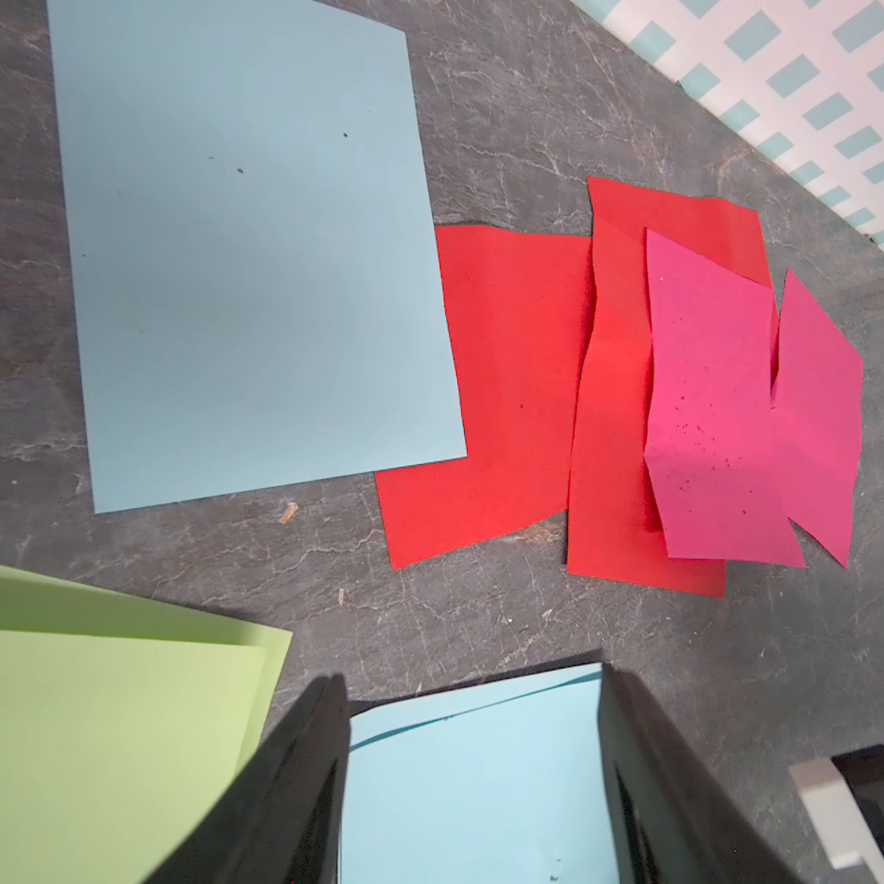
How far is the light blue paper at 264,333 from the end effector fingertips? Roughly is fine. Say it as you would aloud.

sixteen centimetres

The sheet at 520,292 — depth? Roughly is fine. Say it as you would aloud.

twenty-eight centimetres

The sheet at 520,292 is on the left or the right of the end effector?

right

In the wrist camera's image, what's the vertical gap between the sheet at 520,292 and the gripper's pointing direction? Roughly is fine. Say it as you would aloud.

up three centimetres

